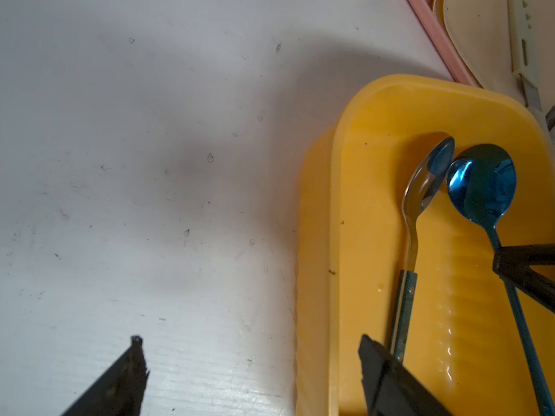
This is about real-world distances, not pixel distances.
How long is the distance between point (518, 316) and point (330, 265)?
0.397 feet

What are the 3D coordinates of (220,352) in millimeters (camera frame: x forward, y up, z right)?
(174, -90, -39)

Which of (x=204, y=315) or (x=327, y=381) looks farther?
(x=204, y=315)

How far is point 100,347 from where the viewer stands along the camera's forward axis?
0.487 ft

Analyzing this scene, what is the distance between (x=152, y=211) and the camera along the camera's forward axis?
0.160 meters

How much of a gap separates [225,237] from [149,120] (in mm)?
86

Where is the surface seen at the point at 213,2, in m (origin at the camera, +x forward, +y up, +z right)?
(0.177, 0.133, -0.045)

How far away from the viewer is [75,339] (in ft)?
0.472

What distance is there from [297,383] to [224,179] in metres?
0.141

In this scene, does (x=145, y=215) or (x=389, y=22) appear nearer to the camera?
(x=145, y=215)

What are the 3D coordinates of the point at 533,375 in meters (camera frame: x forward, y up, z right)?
(0.155, -0.083, 0.133)

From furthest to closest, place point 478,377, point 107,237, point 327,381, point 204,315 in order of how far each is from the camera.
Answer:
point 478,377
point 204,315
point 107,237
point 327,381

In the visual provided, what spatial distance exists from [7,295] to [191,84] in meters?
0.158

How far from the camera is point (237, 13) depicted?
7.21 inches

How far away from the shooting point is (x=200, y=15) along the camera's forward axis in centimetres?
17.4

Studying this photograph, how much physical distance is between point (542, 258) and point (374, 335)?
4.36 inches

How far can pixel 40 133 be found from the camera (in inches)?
5.47

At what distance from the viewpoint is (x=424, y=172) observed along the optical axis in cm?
20.7

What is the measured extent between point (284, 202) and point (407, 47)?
169 mm

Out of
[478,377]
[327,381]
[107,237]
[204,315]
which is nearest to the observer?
[327,381]

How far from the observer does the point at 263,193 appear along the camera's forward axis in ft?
0.614

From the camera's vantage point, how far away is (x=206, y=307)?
171mm

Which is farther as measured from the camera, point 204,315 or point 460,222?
point 460,222
